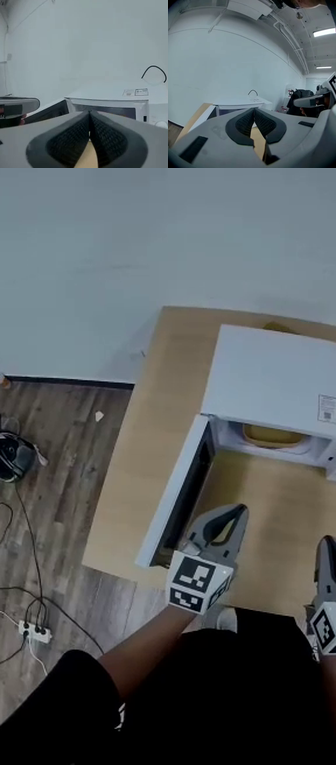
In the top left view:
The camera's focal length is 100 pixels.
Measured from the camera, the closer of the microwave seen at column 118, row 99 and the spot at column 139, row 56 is the microwave seen at column 118, row 99.
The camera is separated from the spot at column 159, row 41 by 58.4 centimeters.
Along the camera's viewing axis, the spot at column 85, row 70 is 99.4 centimeters out.
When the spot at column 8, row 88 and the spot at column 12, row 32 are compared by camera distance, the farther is the spot at column 8, row 88.
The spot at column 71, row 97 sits 44.2 centimeters from the camera.
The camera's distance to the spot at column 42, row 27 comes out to 114.9 centimeters.
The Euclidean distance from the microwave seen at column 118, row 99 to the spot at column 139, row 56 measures 56.1 centimeters.
